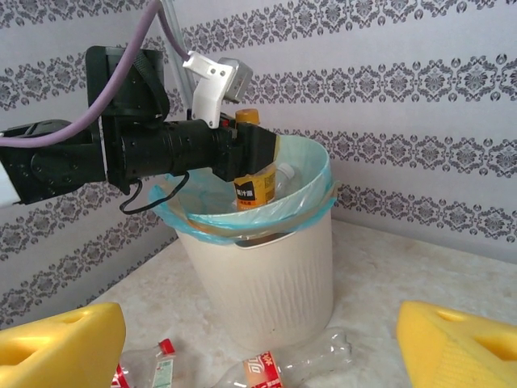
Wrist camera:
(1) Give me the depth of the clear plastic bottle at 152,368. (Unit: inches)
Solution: 21.0 inches
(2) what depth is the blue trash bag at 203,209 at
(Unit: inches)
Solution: 21.4 inches
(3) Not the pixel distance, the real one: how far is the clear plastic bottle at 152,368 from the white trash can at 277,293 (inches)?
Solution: 10.6 inches
